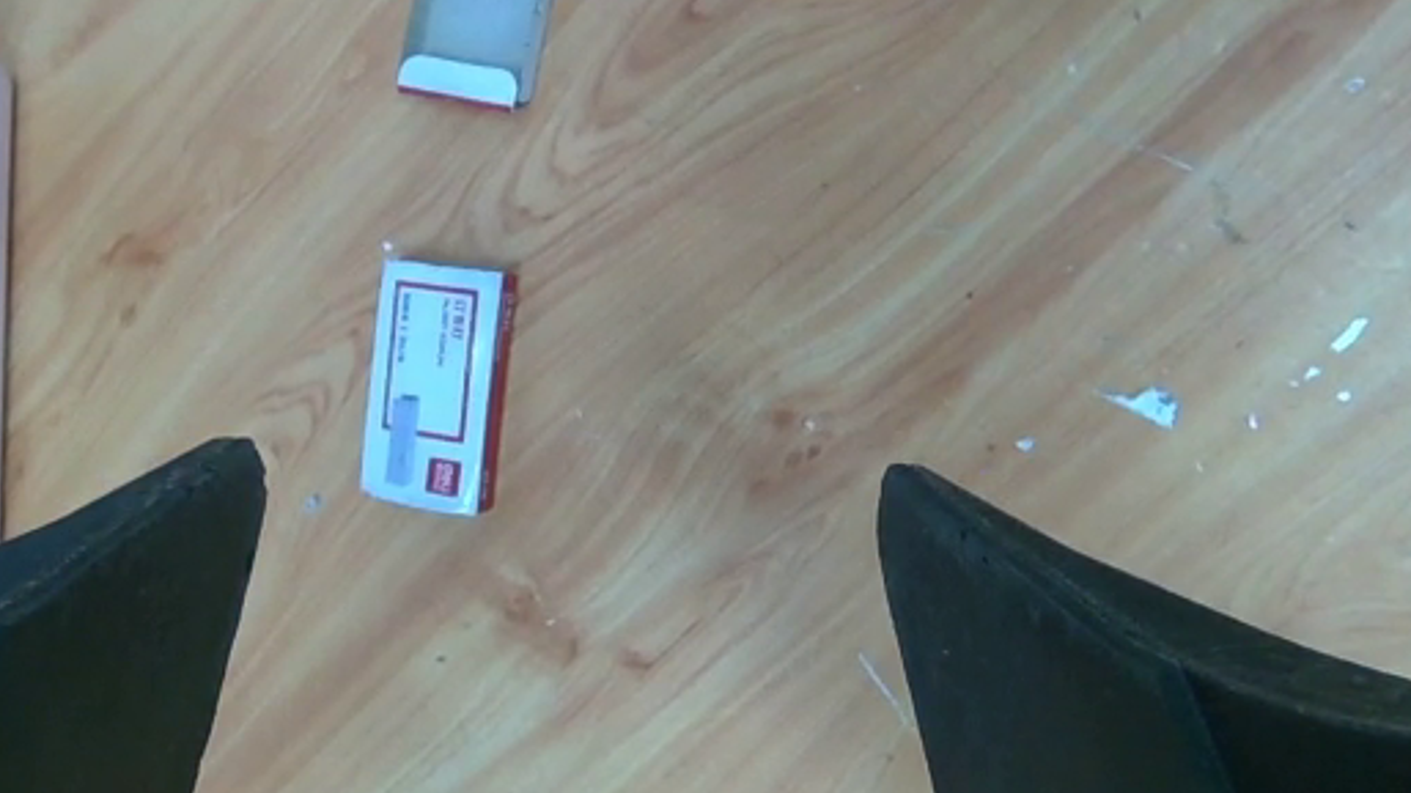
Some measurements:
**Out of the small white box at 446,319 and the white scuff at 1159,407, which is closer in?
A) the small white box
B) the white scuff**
B) the white scuff

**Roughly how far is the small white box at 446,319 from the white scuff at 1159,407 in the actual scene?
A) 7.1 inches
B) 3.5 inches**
A) 7.1 inches

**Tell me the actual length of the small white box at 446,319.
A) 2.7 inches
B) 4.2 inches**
A) 2.7 inches

